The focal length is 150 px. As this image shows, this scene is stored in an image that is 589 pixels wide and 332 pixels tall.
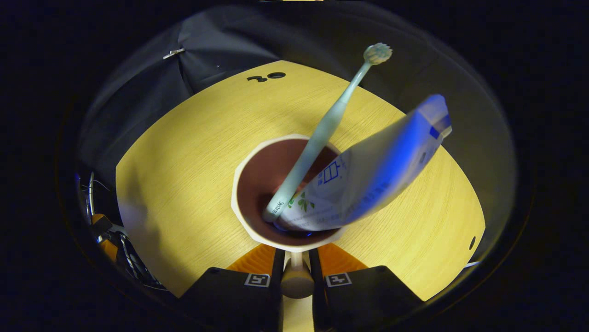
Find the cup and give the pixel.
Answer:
(257, 185)

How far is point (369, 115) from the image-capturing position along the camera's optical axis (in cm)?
27.7

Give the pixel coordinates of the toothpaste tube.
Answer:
[368, 174]

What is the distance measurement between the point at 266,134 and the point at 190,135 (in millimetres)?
177

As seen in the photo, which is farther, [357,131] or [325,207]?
[357,131]

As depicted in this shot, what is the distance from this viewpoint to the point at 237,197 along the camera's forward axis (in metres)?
0.076

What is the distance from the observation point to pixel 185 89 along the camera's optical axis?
47.4 cm

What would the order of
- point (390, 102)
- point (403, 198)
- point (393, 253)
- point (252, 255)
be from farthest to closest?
point (390, 102), point (403, 198), point (393, 253), point (252, 255)

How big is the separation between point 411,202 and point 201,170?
0.363 meters

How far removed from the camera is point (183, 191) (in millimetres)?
199

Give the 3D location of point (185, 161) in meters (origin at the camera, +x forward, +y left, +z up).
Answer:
(0.225, 0.211, 0.020)

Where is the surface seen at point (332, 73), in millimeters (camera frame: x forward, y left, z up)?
(355, -116, 344)

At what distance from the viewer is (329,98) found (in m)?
0.300

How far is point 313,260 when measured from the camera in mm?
84

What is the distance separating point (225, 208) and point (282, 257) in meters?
0.136

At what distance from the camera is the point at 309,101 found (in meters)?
0.294

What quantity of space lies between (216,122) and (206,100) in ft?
0.451

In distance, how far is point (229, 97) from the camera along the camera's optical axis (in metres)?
0.311

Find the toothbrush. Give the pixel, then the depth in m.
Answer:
(322,133), 0.081 m

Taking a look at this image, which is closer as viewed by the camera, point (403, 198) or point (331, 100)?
point (403, 198)
